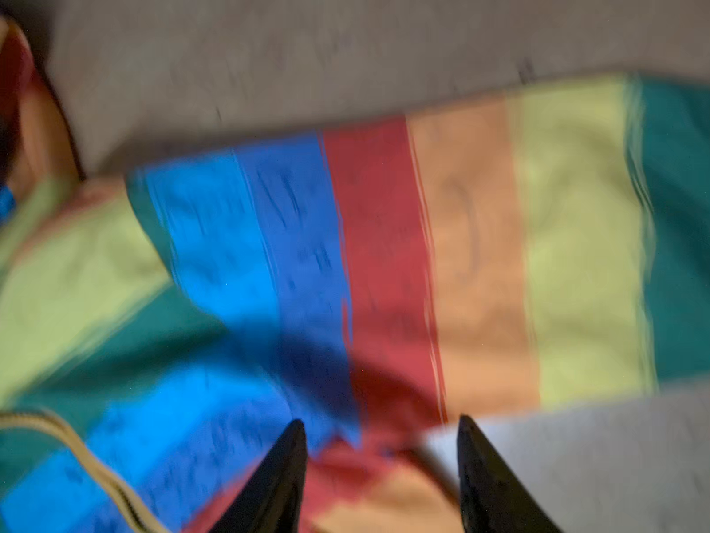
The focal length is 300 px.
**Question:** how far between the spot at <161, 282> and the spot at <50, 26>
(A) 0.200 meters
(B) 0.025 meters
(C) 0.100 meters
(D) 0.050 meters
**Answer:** (A)

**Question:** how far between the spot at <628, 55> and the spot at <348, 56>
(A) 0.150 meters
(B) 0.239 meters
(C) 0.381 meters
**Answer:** (A)

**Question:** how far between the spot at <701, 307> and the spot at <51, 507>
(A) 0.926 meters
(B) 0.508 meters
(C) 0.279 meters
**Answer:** (B)

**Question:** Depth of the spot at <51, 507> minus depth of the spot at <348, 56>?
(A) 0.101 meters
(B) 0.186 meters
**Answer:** (A)

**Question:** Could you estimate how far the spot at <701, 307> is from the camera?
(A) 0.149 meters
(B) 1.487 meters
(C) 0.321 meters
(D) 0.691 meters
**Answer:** (A)

